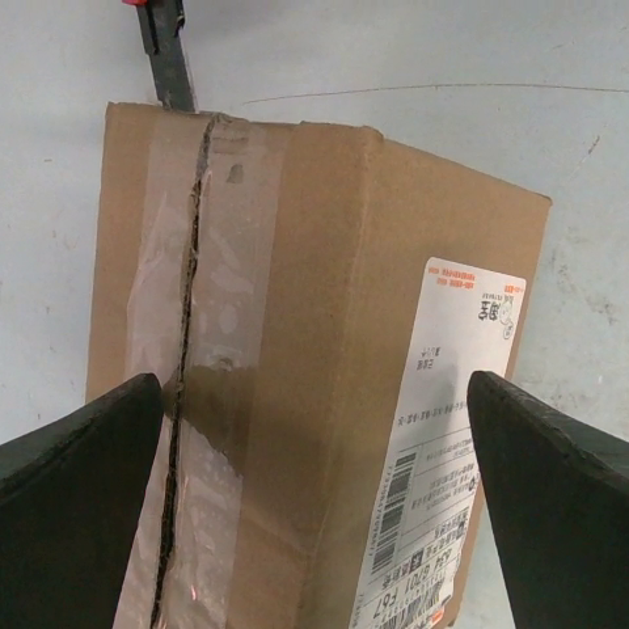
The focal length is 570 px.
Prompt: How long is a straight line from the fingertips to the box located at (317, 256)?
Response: Around 4.0 cm to the box located at (317, 256).

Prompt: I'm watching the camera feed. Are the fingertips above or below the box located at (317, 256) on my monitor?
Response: The fingertips appear below the box located at (317, 256) in the photo.

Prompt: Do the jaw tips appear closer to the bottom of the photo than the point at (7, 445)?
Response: No.

